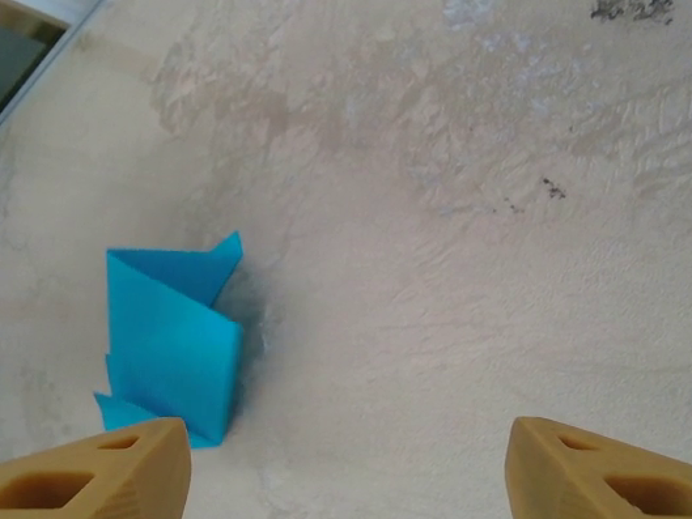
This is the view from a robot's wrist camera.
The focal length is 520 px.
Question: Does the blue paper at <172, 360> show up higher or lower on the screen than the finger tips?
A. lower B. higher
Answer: B. higher

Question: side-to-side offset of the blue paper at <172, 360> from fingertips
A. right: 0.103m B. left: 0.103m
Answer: B. left: 0.103m

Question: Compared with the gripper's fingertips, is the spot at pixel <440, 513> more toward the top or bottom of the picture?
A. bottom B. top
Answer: A. bottom

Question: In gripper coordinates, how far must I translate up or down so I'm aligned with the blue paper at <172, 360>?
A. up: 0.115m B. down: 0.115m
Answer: B. down: 0.115m

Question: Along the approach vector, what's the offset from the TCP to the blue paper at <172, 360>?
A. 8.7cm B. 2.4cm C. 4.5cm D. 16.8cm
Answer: D. 16.8cm

